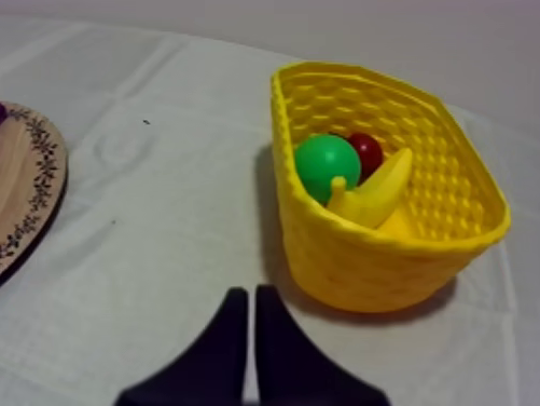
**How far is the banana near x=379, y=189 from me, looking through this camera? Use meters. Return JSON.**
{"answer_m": 0.381}

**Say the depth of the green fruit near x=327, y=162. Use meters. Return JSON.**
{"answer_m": 0.362}

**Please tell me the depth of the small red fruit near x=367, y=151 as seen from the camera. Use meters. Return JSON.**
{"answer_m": 0.412}

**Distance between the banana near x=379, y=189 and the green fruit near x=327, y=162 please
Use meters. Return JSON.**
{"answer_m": 0.060}

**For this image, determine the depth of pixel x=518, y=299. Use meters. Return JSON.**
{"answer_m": 0.358}

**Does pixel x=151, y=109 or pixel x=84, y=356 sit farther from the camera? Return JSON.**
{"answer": "pixel x=151, y=109"}

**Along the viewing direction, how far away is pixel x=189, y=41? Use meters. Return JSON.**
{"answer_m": 0.613}

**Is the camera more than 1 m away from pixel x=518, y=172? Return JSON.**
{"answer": false}

